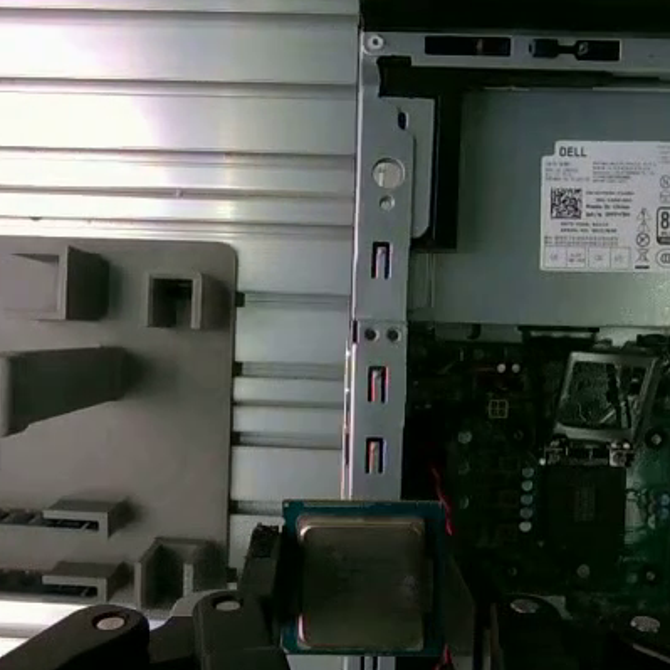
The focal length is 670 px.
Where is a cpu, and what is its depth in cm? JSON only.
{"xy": [361, 578], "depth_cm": 15.4}
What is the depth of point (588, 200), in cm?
21.7
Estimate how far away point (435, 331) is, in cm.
36.6
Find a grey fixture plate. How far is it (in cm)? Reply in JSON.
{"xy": [36, 418], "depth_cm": 26.5}
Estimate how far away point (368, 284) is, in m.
0.20
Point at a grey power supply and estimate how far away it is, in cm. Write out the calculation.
Position in the image: (623, 210)
Opposite edges: (619, 324), (624, 89)
Apparent size = √((624 - 619)² + (324 - 89)²) = 235 px
Real size ≈ 7.7 cm
Depth = focal length × real size / apparent size = 670 × 7.7 / 235 = 22.0 cm
